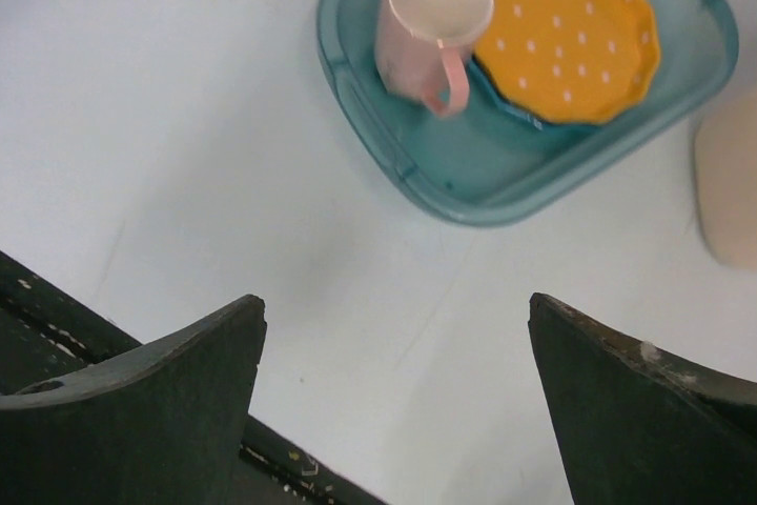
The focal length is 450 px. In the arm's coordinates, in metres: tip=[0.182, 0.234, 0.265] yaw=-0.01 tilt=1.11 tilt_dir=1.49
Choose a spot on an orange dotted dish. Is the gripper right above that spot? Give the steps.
Orange dotted dish: pixel (566, 52)
Spot straight below the gripper: (358, 335)
Offset right in the picture ≈ 0.196 m
Offset up in the picture ≈ 0.272 m
Picture right, in the arm's axes = (cos(yaw), sin(yaw)) = (cos(-0.01), sin(-0.01)) = (1.000, -0.010)
Picture up, in the arm's axes = (-sin(yaw), cos(yaw)) = (0.010, 1.000)
Move = offset right · picture right + offset up · picture up = 0.196 · (1.000, -0.010) + 0.272 · (0.010, 1.000) = (0.199, 0.270) m
Target = tip + move = (0.182, 0.234) + (0.199, 0.270) = (0.381, 0.504) m
Distance to move = √(0.199² + 0.270²) = 0.335 m
Lined up (within 0.02 m)? 0.335 ≥ 0.02, so no
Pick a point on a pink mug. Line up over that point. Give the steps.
Pink mug: pixel (429, 31)
Spot straight below the gripper: (358, 335)
Offset right in the picture ≈ 0.042 m
Offset up in the picture ≈ 0.215 m
Picture right, in the arm's axes = (cos(yaw), sin(yaw)) = (cos(-0.01), sin(-0.01)) = (1.000, -0.010)
Picture up, in the arm's axes = (-sin(yaw), cos(yaw)) = (0.010, 1.000)
Move = offset right · picture right + offset up · picture up = 0.042 · (1.000, -0.010) + 0.215 · (0.010, 1.000) = (0.044, 0.215) m
Target = tip + move = (0.182, 0.234) + (0.044, 0.215) = (0.226, 0.449) m
Distance to move = √(0.044² + 0.215²) = 0.219 m
Lined up before the move (within 0.02 m)? 0.219 ≥ 0.02, so no
